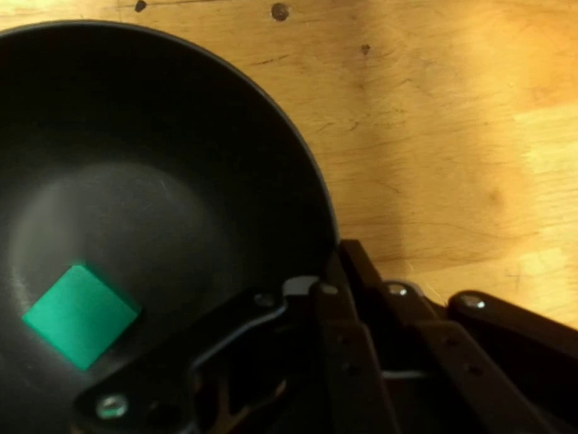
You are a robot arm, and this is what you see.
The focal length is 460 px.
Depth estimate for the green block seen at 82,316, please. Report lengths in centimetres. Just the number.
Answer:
20.2
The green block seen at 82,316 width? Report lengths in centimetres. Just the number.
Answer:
3.7
